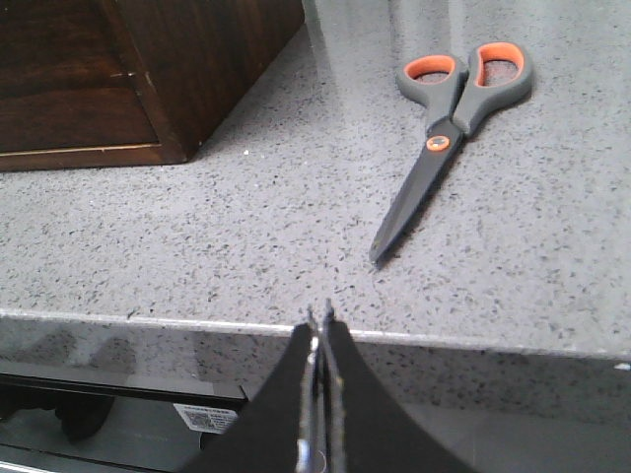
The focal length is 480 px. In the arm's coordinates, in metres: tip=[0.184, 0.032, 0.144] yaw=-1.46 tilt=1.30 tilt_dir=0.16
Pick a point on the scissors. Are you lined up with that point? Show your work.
Scissors: at (456, 107)
Where the gripper would land, going straight down: (351, 440)
Gap right in the image ≈ 0.073 m
Gap up in the image ≈ 0.165 m
Image right, in the arm's axes = (cos(yaw), sin(yaw)) = (cos(-1.46), sin(-1.46)) = (0.111, -0.994)
Image up, in the arm's axes = (-sin(yaw), cos(yaw)) = (0.994, 0.111)
Move = gap right × image right + gap up × image up = 0.073 × (0.111, -0.994) + 0.165 × (0.994, 0.111) = (0.172, -0.054) m
Target = tip + move = (0.184, 0.032) + (0.172, -0.054) = (0.356, -0.022) m
Distance to move = √(0.172² + (-0.054)²) = 0.180 m
Lined up (within 0.02 m)? 0.180 ≥ 0.02, so no
